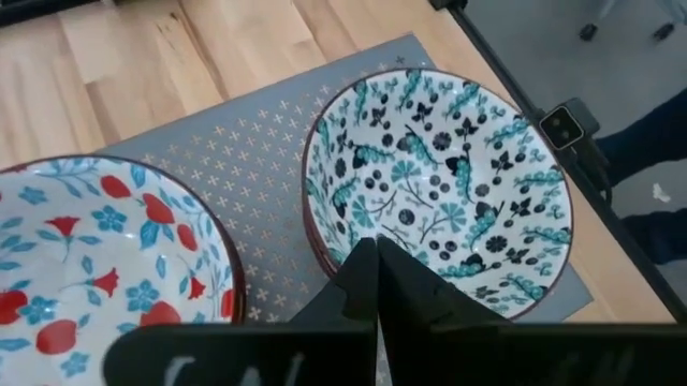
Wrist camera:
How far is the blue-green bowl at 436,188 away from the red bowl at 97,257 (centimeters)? 17.6 centimetres.
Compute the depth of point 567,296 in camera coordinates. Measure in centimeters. 21.8 centimetres.
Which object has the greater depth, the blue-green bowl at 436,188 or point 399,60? Point 399,60.
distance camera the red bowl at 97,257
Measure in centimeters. 16.5 centimetres.
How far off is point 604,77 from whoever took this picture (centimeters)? 158.4 centimetres.
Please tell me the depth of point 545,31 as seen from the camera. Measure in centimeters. 164.8 centimetres.
